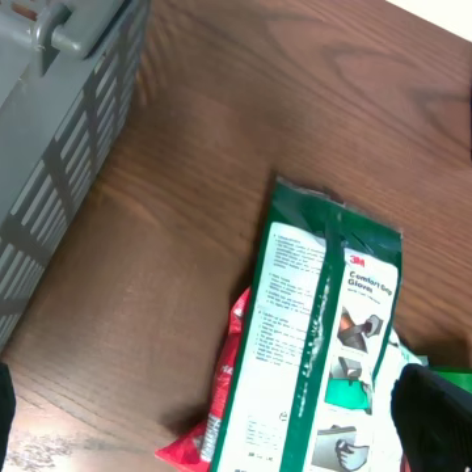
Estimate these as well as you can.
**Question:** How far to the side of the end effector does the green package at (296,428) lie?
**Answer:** right by 3.0 inches

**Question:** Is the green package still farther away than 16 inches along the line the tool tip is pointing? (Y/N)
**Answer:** N

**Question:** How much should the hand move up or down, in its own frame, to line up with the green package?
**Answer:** down by 8.1 inches

